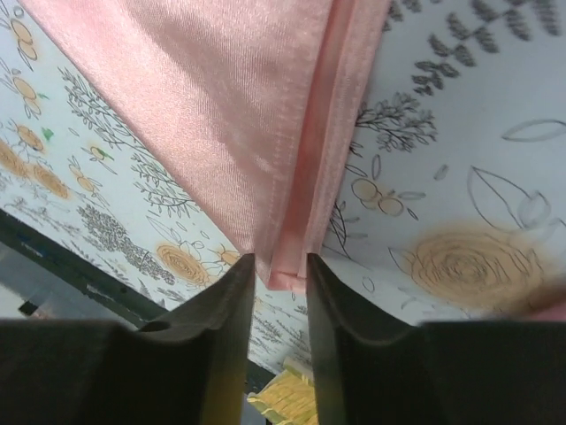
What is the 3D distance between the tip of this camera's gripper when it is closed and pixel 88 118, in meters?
0.111

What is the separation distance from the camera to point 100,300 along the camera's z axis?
16.18 inches

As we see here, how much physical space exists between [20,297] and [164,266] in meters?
0.726

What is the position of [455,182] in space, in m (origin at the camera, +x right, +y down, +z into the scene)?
(0.050, -0.010, 0.101)

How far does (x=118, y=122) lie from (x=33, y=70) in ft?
0.150

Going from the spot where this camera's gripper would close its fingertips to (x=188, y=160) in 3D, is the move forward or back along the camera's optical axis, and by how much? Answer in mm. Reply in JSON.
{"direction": "back", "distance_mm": 19}

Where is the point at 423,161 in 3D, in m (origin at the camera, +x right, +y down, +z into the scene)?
(0.041, -0.016, 0.101)

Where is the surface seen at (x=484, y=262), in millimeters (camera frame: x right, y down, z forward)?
(68, 16, 116)

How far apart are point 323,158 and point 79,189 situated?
0.180m

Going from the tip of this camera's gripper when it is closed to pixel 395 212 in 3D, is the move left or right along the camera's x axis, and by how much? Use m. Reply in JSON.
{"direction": "right", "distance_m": 0.040}

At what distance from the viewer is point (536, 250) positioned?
10.4cm

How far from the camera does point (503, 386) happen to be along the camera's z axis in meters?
0.030

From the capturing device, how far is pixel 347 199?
124mm

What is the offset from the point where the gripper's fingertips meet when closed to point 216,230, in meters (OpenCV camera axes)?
(-0.033, -0.012, 0.031)

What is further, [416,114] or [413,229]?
[413,229]

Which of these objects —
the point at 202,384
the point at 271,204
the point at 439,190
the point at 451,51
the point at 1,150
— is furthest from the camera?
the point at 1,150

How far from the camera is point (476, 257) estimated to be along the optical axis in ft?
0.381

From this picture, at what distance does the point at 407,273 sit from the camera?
0.450ft

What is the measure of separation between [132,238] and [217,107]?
160 millimetres

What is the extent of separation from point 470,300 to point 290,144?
0.299 feet

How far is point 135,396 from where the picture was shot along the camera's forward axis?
1.48 inches

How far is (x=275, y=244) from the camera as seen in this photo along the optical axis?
147 mm

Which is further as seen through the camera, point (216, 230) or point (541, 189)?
point (216, 230)

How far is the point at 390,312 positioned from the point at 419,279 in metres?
0.032

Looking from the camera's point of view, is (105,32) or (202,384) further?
(105,32)

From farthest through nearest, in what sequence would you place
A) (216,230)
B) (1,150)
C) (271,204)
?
(1,150), (216,230), (271,204)

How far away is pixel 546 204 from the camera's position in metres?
0.093
